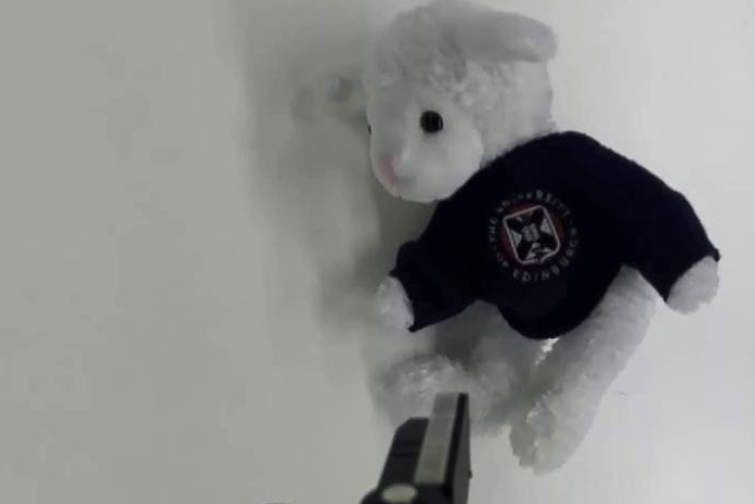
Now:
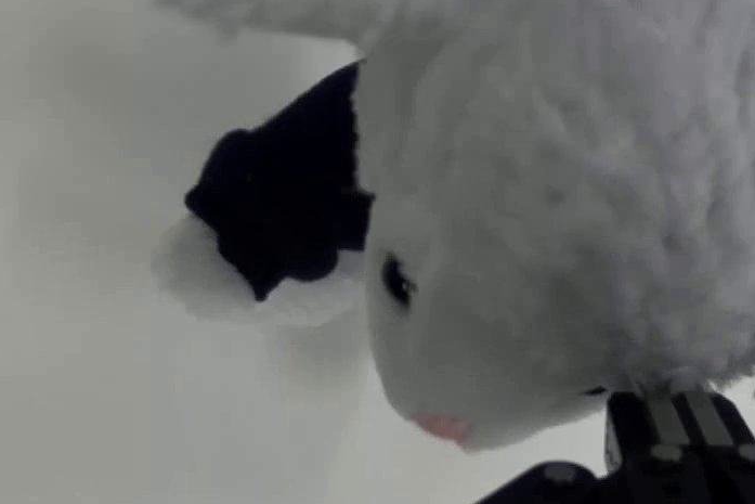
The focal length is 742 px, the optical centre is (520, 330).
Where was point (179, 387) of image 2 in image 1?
[145, 313]
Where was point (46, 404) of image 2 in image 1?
[42, 353]
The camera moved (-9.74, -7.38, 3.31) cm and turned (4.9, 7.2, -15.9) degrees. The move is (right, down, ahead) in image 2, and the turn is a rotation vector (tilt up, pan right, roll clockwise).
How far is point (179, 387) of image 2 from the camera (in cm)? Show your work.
Match in image 1: (145, 313)
Lens distortion: small
With the camera's turn undone = (145, 313) rotated by (-4.9, -7.2, 15.9) degrees = (35, 254)
Shift in x = 35 - 179 = -144 px
Pixels from centre = 35 - 520 = -485 px
Depth = (focal length × move right - pixels from centre × move ahead) / shift = (742 × (-9.74) - (-485) × 3.31) / (-144) = (-7227.08 - (-1605.35)) / (-144) = -5621.73 / (-144) = 39.0 cm
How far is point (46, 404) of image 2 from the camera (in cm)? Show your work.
Match in image 1: (42, 353)
Lens distortion: small
With the camera's turn undone = (42, 353) rotated by (-4.9, -7.2, 15.9) degrees = (-96, 263)
Shift in x = -96 - 46 = -142 px
Pixels from centre = -96 - 520 = -616 px
Depth = (focal length × move right - pixels from centre × move ahead) / shift = (742 × (-9.74) - (-616) × 3.31) / (-142) = (-7227.08 - (-2038.96)) / (-142) = -5188.12 / (-142) = 36.5 cm
